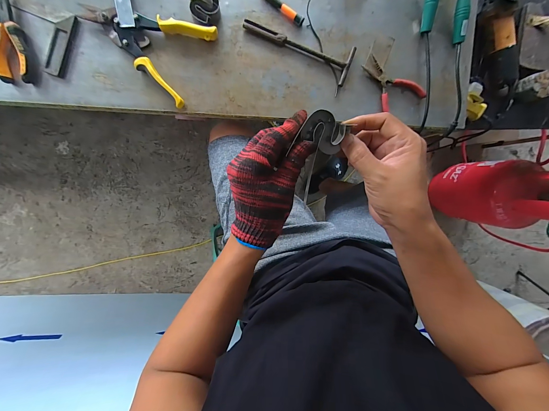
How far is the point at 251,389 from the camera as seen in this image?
23.3 centimetres

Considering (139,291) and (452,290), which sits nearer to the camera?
(452,290)

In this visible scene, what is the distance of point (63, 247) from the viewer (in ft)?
3.851

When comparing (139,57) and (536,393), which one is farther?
(139,57)

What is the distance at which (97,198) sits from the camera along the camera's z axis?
1.177 meters

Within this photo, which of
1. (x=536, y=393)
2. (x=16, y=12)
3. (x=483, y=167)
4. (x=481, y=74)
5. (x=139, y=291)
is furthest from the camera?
(x=139, y=291)

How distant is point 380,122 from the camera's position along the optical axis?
26.7 cm

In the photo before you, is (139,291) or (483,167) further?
(139,291)

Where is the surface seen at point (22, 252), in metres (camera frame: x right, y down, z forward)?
(-1.220, 0.227, 1.165)

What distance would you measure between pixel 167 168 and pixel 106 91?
77.0 cm

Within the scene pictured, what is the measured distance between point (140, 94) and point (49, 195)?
3.559ft

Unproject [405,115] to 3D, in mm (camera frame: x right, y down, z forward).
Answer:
(284, -195, 520)

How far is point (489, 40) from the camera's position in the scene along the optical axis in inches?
26.12

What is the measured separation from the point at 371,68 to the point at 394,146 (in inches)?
12.90

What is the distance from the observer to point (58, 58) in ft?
1.436

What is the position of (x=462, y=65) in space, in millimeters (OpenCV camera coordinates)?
(412, -307, 524)

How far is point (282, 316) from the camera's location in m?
0.343

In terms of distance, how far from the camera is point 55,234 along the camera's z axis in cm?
116.4

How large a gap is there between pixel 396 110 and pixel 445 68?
0.491ft

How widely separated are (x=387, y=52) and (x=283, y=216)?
458 millimetres

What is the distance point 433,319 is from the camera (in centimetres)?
30.9

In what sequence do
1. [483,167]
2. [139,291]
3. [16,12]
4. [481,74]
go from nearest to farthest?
[16,12] → [481,74] → [483,167] → [139,291]

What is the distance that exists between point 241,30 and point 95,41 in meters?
0.269
